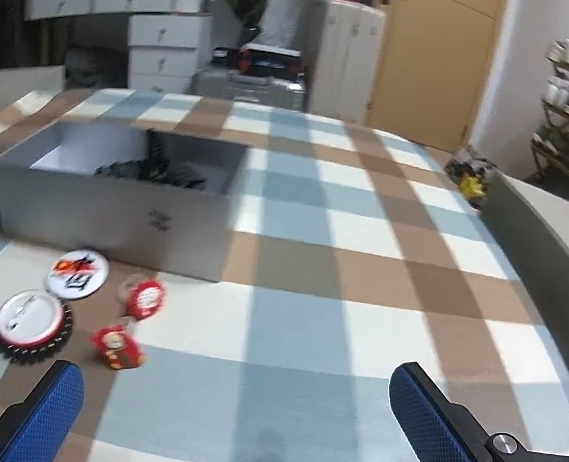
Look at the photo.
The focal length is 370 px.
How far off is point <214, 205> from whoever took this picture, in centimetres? approx. 20.7cm
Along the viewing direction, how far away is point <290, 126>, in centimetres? approx. 55.8cm
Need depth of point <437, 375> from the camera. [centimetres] approx. 20.6cm
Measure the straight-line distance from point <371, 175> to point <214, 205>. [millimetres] approx. 296mm
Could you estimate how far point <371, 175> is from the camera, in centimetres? approx. 45.5cm
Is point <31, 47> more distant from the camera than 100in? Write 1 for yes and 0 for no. 0
